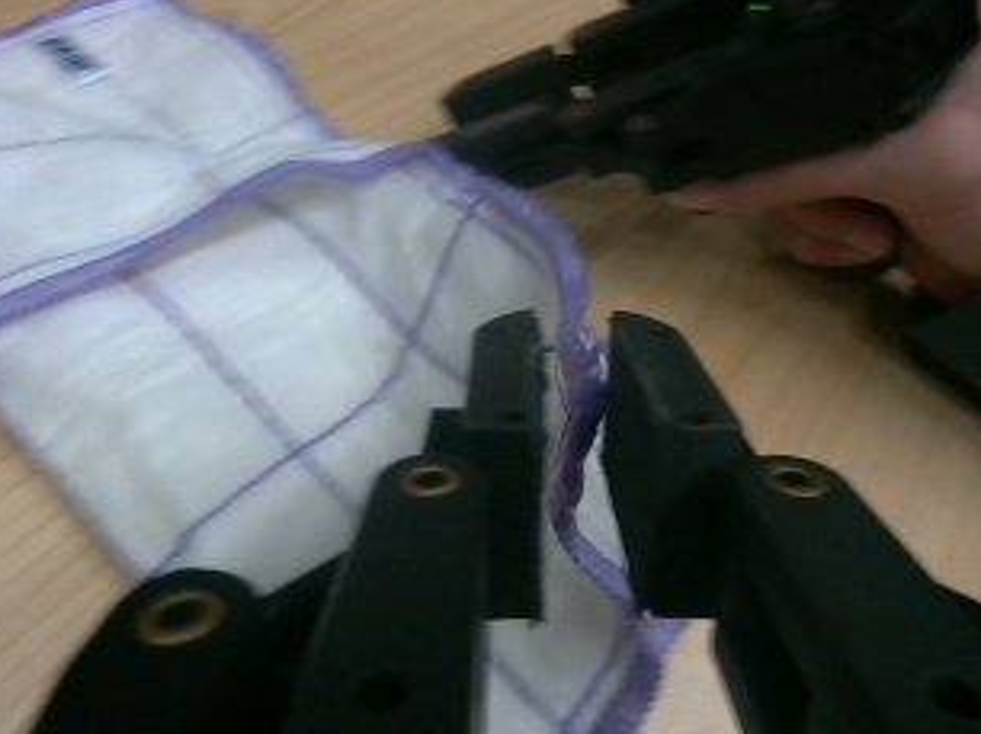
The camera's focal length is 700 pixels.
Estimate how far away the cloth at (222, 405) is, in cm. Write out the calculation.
True span ≈ 12.5 cm
Endpoints: (126, 569), (376, 144)
Span in pixels = √((376 − 126)² + (569 − 144)²) = 493 px
Distance from the camera = focal length × true span ÷ span in pixels = 700 × 12.5 ÷ 493 = 17.7 cm
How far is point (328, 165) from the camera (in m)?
0.197
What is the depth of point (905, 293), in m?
0.255
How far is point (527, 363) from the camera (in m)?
0.091
